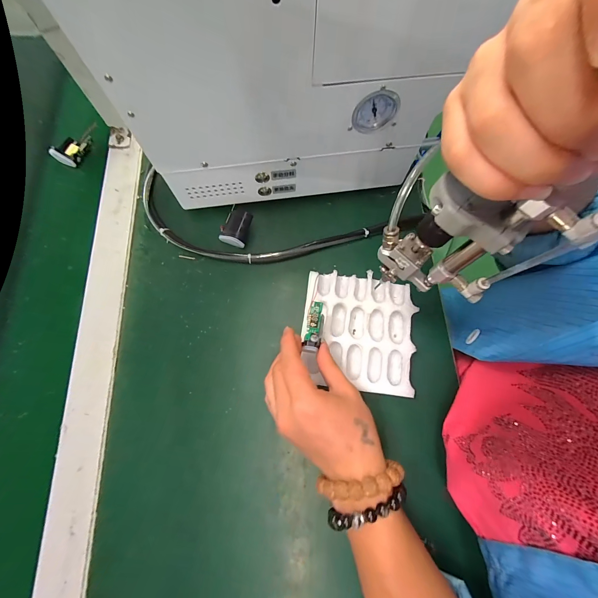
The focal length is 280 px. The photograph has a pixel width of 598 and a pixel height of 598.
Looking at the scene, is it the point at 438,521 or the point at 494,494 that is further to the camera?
the point at 438,521

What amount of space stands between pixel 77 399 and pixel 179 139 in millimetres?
303

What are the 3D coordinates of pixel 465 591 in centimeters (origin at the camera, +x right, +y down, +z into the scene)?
(13.4, 23.5, 22.8)

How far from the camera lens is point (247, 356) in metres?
0.34

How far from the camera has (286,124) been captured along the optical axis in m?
0.28

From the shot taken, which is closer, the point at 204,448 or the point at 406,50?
the point at 406,50

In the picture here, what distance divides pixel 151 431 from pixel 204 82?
347mm

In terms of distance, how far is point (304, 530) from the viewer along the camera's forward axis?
29.0 cm

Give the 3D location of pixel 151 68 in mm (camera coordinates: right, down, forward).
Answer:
(-113, -176, 217)

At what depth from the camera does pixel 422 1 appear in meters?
0.20

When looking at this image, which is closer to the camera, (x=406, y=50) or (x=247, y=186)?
(x=406, y=50)

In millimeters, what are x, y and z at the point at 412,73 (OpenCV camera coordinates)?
(98, -195, 246)

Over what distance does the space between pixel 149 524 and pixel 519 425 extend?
36.5cm

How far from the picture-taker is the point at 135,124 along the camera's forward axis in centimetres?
25.3

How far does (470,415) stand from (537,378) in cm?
7.0

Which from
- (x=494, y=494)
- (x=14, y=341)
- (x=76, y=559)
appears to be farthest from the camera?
(x=14, y=341)

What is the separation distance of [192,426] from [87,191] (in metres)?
0.38

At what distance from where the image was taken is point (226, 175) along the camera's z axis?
0.33 meters

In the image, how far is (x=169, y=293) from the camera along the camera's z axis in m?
0.36

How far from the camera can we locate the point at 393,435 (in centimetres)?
30.2

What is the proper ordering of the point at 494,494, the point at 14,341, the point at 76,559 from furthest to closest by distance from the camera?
1. the point at 14,341
2. the point at 76,559
3. the point at 494,494

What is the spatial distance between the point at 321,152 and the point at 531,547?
14.97 inches

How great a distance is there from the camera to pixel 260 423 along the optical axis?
318 mm
